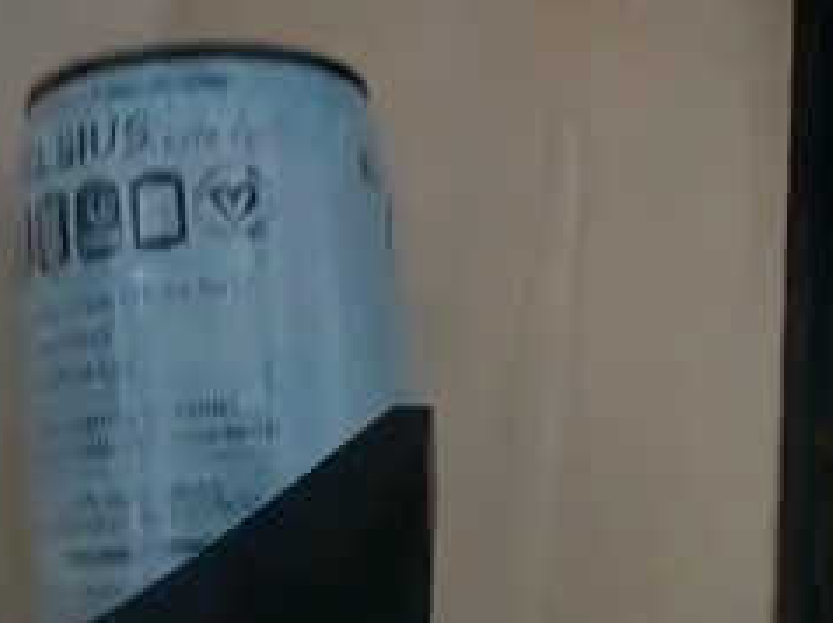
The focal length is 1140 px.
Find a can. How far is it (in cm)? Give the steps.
Location: (211, 299)
Edges: (26, 346), (403, 321)
Size in the image = √((403 − 26)² + (346 − 321)²) = 378 px
Physical size ≈ 5.4 cm
Distance = focal length × physical size / size in the image = 1140 × 5.4 / 378 = 16.3 cm
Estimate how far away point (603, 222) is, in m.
0.253
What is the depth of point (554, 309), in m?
0.243
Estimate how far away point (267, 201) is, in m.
0.159
